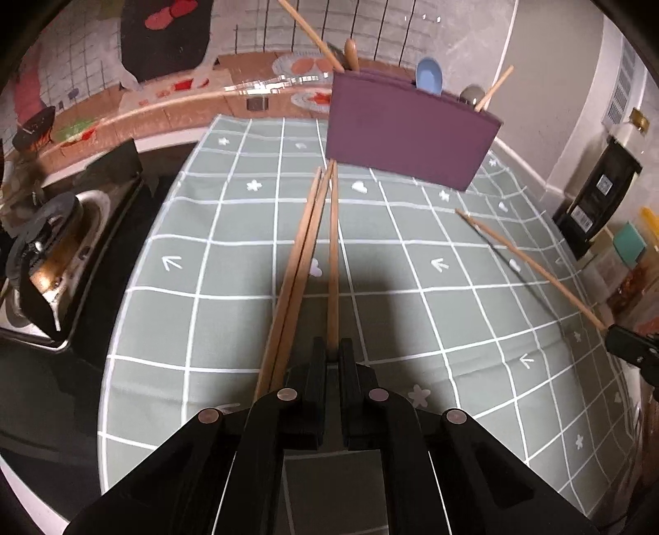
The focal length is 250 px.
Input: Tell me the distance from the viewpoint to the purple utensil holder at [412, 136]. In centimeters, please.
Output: Approximately 22.3 centimetres
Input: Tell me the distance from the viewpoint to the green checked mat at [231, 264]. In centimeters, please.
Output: Approximately 16.3 centimetres
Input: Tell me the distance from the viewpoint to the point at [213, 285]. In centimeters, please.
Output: Approximately 15.0 centimetres
